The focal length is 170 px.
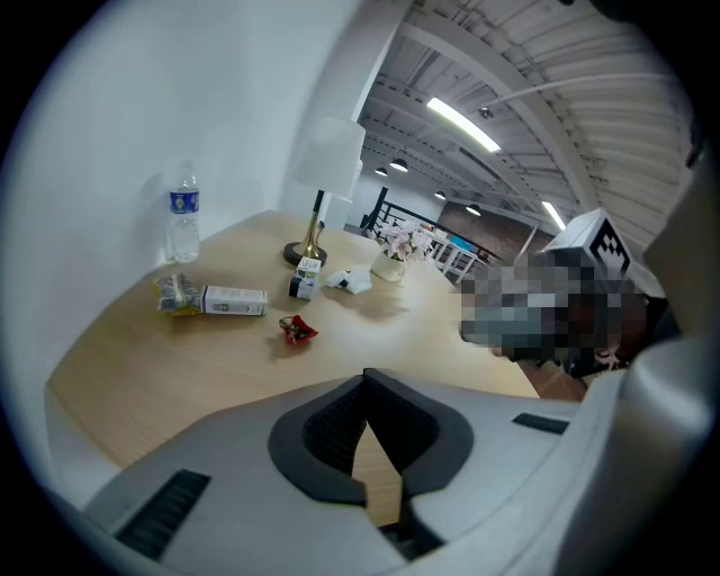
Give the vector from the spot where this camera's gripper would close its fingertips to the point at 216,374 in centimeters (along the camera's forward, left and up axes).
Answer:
(5.1, 19.6, -6.2)

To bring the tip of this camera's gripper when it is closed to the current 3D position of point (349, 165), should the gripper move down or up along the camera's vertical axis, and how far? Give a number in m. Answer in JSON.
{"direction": "up", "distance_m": 0.328}

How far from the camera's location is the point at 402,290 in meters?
0.539

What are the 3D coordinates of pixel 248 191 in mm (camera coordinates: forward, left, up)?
(540, 452, 364)

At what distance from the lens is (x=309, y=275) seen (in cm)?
36.0

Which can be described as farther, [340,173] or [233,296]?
[340,173]

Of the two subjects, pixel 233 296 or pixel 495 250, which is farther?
pixel 495 250

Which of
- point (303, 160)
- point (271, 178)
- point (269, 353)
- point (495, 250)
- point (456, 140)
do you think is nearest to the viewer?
point (269, 353)

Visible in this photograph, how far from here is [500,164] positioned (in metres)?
2.821

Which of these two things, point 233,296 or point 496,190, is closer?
point 233,296

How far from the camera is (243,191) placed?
0.510 metres

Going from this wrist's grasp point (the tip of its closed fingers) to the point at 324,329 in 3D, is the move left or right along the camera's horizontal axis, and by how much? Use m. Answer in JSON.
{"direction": "left", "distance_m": 0.079}

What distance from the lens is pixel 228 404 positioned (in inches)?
5.55

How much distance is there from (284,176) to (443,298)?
41.57 inches

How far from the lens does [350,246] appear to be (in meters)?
0.717

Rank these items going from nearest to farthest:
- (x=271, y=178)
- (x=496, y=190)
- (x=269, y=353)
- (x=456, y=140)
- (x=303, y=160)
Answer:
(x=269, y=353) < (x=303, y=160) < (x=271, y=178) < (x=456, y=140) < (x=496, y=190)

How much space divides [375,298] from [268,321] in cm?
26.6

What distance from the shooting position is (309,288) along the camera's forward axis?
0.333m

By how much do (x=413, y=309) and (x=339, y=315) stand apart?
0.739ft

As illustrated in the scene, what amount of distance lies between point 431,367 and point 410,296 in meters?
0.257

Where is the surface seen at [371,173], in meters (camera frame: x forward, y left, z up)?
(5.366, -0.302, 3.917)

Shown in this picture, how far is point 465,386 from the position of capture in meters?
0.281

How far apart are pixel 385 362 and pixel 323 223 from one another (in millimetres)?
732

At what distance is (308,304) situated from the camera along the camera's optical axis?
339 millimetres

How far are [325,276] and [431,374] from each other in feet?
1.133

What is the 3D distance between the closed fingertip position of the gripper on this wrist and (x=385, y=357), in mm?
201

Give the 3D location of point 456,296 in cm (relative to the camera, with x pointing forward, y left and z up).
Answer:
(67.8, -40.2, -5.3)
